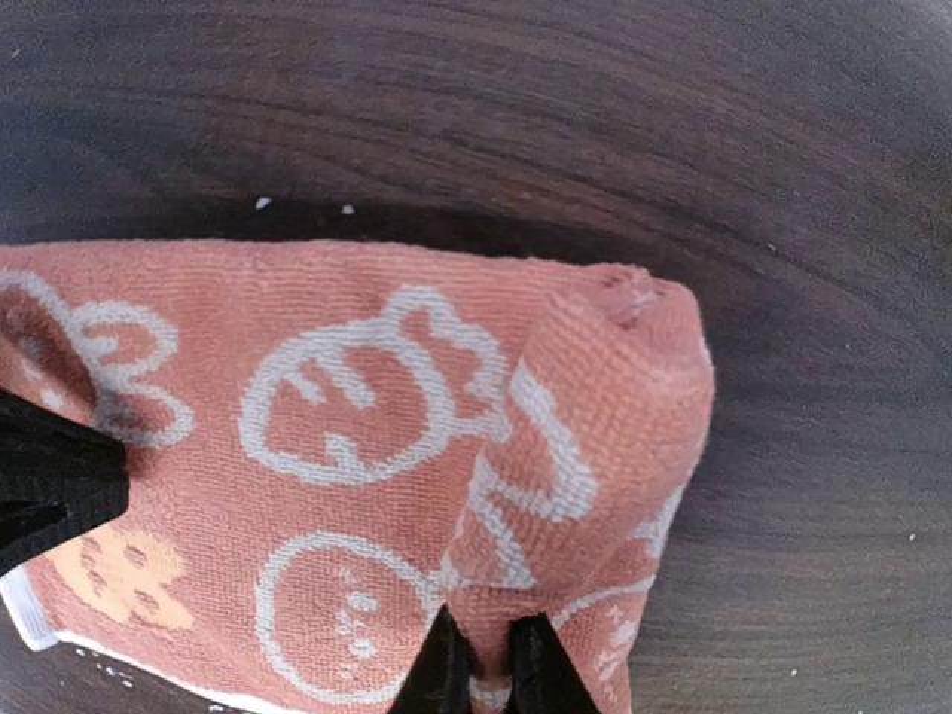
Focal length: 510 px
Give me the in-plane correction for aiming the gripper at the towel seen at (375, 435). (Unit: inches)
Answer: left by 0.9 in, then up by 1.3 in
Along the approach direction, how far is the towel past the fingertips (inches)?
Answer: 0.8 in
